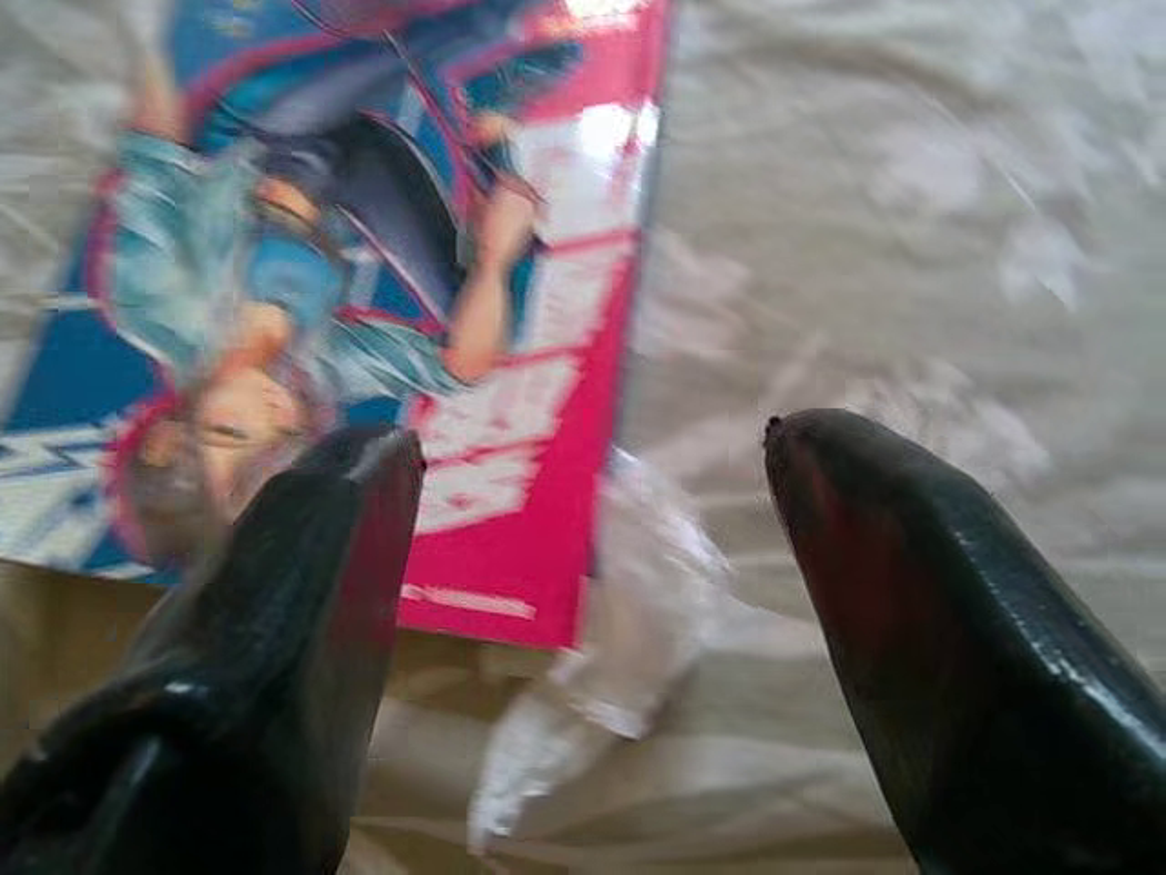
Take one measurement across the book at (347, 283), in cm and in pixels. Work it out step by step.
Real span ≈ 14.5 cm
Opposite edges: (76, 241), (624, 327)
Span in the image = √((624 - 76)² + (327 - 241)²) = 555 px
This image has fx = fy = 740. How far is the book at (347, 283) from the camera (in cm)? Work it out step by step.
Depth = focal length × real span / span in the image = 740 × 14.5 / 555 = 19.3 cm
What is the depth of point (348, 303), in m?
0.19
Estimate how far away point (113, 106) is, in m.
0.21
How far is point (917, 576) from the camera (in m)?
0.07
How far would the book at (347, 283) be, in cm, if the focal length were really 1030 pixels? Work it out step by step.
Depth = focal length × real span / span in the image = 1030 × 14.5 / 555 = 26.9 cm
